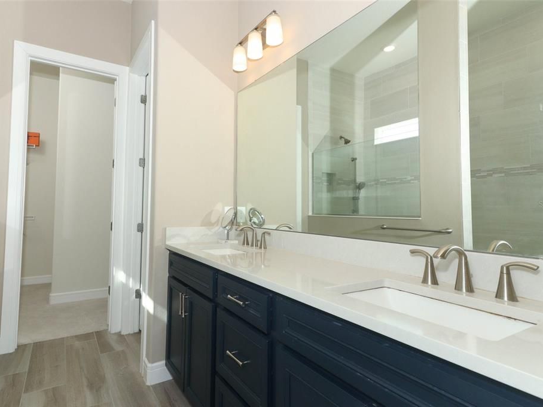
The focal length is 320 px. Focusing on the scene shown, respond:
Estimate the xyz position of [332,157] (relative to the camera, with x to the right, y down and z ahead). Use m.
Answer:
(0.32, -0.24, 1.64)

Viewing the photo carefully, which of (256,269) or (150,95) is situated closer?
(256,269)

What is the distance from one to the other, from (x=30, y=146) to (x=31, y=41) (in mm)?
2289

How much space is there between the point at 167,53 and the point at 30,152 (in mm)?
3401

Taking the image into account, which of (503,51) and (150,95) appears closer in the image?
(503,51)

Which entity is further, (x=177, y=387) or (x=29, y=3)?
(x=29, y=3)

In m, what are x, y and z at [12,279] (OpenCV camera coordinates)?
(-1.94, 0.57, 2.33)

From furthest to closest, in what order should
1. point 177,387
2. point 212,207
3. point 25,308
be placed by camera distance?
1. point 25,308
2. point 212,207
3. point 177,387

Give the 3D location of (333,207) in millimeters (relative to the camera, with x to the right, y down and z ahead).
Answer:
(316, 18, 1619)

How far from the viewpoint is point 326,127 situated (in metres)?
1.68

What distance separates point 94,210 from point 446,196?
3.82m

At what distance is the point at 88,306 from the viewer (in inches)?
136

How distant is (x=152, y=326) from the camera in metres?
2.05

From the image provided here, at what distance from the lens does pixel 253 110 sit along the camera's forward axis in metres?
2.29

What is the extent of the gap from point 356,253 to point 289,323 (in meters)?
0.56

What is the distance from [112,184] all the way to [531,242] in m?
2.78

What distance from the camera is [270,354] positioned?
1.07 metres

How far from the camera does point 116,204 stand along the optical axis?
268cm

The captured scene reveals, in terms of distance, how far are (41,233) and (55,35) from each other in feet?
9.64

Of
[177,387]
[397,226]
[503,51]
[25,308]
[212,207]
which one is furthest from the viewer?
[25,308]

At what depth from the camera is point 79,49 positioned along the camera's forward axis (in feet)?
8.64

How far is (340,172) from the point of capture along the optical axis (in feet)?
5.23

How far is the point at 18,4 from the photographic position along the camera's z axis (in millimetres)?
2400
